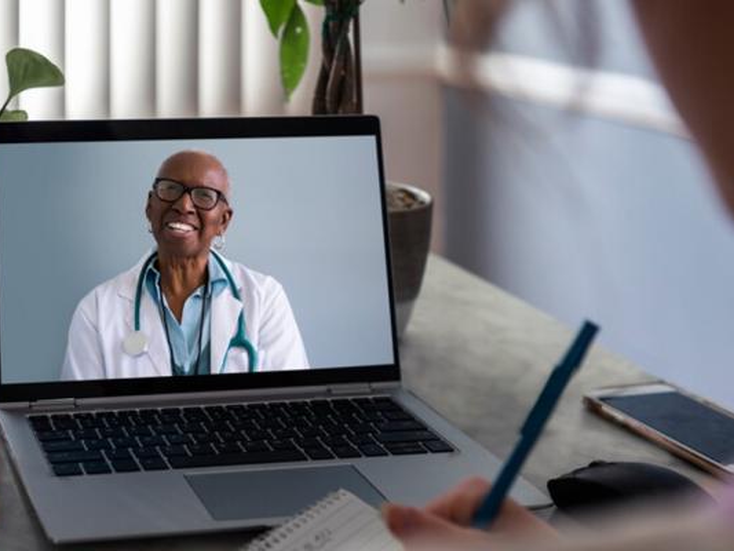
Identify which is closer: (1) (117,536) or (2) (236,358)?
(1) (117,536)

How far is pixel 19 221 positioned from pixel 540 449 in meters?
0.49

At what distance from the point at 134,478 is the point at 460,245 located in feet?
8.43

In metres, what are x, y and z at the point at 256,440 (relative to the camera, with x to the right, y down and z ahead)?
(-0.09, 0.13, 1.11)

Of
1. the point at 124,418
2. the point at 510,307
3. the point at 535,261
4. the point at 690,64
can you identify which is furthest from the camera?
the point at 535,261

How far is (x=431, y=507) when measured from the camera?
663 millimetres

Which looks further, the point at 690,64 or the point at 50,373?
the point at 50,373

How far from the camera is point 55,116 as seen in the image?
3.01 meters

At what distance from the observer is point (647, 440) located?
1193 millimetres

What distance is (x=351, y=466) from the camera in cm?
107

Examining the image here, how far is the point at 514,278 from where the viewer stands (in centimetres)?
332

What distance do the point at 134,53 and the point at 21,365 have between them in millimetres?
1985

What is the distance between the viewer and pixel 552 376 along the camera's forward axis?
724 mm

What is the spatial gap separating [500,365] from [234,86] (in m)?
1.90

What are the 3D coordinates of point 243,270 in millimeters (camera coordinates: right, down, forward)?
(-110, -4, 1211)

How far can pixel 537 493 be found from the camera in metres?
1.04

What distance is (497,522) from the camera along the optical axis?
71 cm

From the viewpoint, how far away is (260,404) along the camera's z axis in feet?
3.91

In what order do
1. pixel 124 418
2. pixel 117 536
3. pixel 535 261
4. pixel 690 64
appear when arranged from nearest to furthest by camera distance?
pixel 690 64
pixel 117 536
pixel 124 418
pixel 535 261

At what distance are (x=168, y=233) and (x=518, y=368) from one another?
41 centimetres

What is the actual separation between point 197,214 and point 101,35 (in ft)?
6.26

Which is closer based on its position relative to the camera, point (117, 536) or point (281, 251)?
point (117, 536)

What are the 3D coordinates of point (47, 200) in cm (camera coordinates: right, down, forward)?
(-28, -7, 121)
